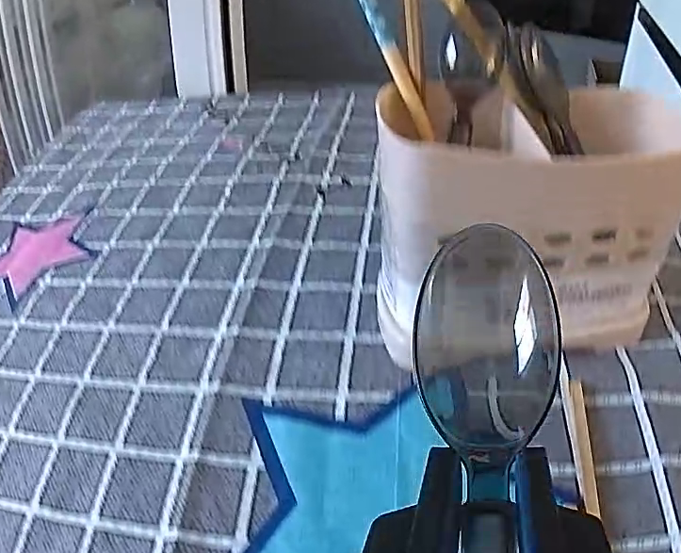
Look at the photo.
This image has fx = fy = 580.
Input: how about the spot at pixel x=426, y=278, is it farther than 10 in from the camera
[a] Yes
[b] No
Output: [b]
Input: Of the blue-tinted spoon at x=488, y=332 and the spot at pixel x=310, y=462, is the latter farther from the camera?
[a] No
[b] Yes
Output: [b]
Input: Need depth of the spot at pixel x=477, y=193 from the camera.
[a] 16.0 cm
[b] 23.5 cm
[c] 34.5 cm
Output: [b]
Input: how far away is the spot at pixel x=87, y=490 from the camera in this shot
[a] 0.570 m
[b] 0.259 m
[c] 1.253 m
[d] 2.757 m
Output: [b]
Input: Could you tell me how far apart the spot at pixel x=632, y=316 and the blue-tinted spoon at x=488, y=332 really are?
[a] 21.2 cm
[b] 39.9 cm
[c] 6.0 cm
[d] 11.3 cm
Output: [a]
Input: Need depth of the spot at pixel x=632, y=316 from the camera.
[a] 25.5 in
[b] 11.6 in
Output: [b]
